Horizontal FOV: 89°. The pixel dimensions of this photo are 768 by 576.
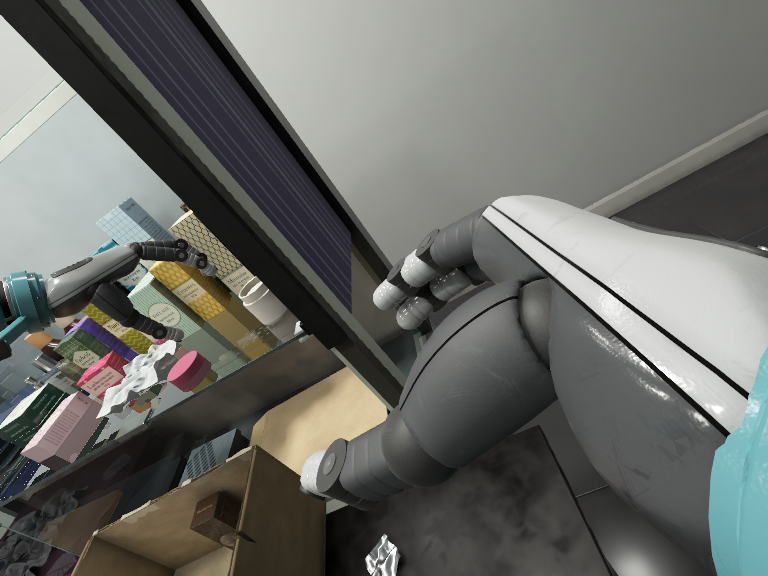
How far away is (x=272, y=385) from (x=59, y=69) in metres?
0.943

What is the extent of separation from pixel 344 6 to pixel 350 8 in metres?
0.021

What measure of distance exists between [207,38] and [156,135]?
0.415 meters

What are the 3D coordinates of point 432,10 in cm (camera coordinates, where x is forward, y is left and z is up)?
(137.0, -17.0, 97.1)

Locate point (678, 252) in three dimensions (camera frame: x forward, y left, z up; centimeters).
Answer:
(6.4, -4.8, 0.6)

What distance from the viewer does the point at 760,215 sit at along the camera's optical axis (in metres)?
1.418

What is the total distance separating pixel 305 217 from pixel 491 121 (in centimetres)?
123.5

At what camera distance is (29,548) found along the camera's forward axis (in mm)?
999

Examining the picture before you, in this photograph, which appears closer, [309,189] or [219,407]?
[309,189]

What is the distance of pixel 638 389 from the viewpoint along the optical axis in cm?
5.6

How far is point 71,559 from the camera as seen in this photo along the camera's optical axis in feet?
2.885

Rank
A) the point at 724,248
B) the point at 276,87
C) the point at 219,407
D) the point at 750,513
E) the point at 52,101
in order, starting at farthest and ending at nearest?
1. the point at 276,87
2. the point at 219,407
3. the point at 52,101
4. the point at 724,248
5. the point at 750,513

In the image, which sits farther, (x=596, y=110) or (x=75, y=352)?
(x=596, y=110)

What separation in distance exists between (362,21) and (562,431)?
60.68 inches

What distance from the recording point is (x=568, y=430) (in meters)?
1.247

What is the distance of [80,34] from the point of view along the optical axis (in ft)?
1.040

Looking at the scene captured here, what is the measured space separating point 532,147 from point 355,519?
155.9 cm

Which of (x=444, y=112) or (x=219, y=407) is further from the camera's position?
(x=444, y=112)

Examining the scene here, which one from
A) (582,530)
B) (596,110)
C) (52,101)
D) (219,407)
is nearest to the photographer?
(582,530)

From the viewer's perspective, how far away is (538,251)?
9.1cm

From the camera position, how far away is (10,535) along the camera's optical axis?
109.7cm

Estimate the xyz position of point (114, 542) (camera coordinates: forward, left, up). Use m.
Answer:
(0.696, 0.479, -0.453)

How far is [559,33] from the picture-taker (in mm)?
1436
